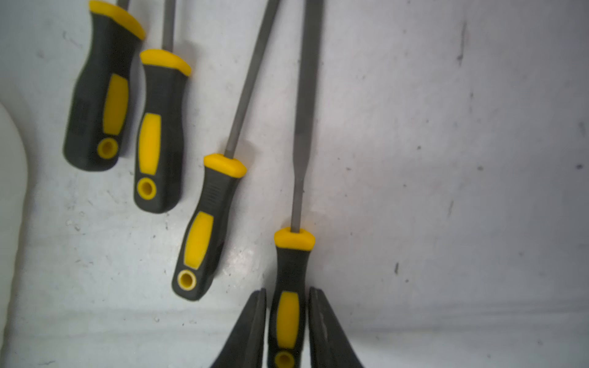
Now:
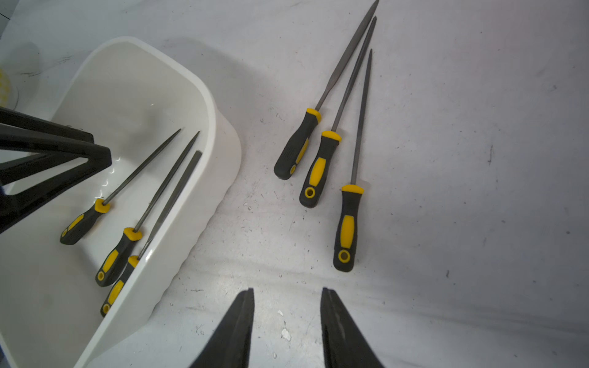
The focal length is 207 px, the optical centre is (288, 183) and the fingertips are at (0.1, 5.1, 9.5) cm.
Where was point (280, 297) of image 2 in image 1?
[166, 349]
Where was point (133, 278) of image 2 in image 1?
out of view
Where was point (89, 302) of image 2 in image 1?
out of view
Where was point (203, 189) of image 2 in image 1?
out of view
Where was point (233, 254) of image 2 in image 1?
[79, 304]
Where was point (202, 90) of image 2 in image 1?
out of view
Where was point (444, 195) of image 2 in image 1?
[386, 140]
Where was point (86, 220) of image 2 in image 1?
out of view
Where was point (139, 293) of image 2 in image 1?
out of view
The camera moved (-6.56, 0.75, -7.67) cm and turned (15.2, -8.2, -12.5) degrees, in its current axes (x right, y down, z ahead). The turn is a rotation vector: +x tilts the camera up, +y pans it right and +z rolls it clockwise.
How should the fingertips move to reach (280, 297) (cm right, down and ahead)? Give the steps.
Same point in image 1: (166, 349)
Lens distortion: small
With the camera's turn undone = (166, 349) rotated by (-15.2, 8.2, 12.5) degrees = (133, 404)
Shift in x = 133 - 280 = -147 px
Pixels from centre = 133 - 288 = -155 px
Depth = (focal length · move right - pixels from centre · move ahead) / shift = (207 · (-6.56) - (-155) · (-7.67)) / (-147) = (-1357.92 - 1188.85) / (-147) = -2546.77 / (-147) = 17.3 cm
Right of the camera ≈ -0.7 cm
Down from the camera ≈ 8.9 cm
From the fingertips = (right, down, depth) - fingertips = (-0.7, 8.9, 17.3) - (0.1, 5.1, 9.5) = (-0.8, 3.8, 7.8) cm
Is that point where the fingertips would close? no
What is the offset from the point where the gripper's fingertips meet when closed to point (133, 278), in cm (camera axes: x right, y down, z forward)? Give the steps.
Same point in image 1: out of view, so can't triangulate
Estimated depth ≈ 13.7 cm
Right of the camera ≈ -10.3 cm
Down from the camera ≈ 5.9 cm
From the fingertips = (right, down, depth) - fingertips = (-10.3, 5.9, 13.7) - (0.1, 5.1, 9.5) = (-10.4, 0.8, 4.2) cm
Is that point where the fingertips would close? no
